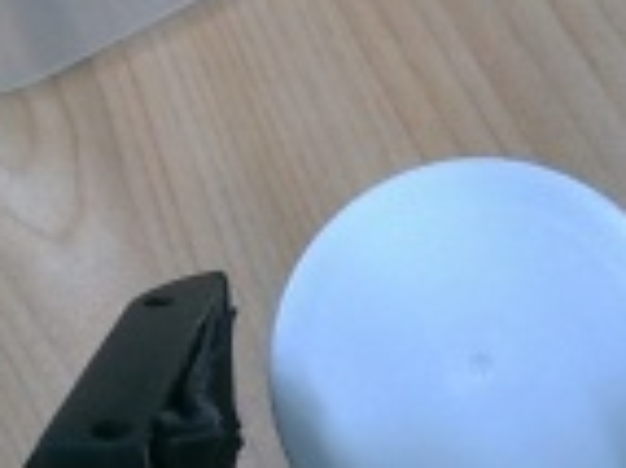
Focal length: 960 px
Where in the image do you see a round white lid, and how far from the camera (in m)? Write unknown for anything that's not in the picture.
(488, 369), 0.079 m
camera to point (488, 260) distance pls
About 0.080 m.
